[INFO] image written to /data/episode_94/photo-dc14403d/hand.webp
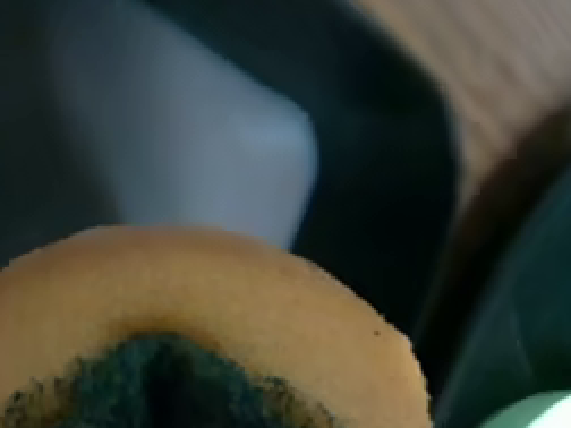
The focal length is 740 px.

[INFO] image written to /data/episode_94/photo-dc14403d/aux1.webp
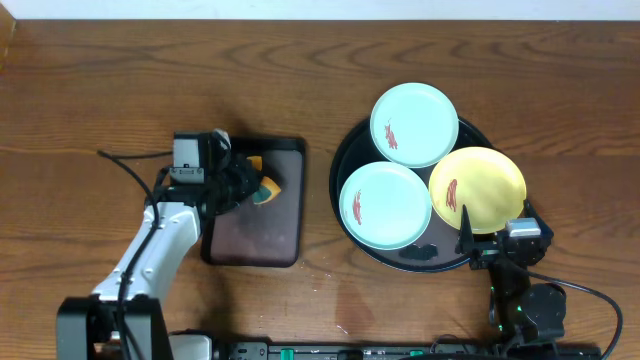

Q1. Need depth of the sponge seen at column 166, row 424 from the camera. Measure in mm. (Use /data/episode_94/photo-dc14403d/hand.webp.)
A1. approximately 65 millimeters

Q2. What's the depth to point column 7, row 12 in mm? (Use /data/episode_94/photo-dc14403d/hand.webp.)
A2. approximately 142 millimeters

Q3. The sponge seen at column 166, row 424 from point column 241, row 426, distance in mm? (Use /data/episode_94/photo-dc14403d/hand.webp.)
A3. approximately 7 millimeters

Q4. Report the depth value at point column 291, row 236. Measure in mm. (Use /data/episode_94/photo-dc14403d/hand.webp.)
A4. approximately 204 millimeters

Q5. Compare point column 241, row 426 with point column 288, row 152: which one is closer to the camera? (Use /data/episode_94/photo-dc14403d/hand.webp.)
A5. point column 241, row 426

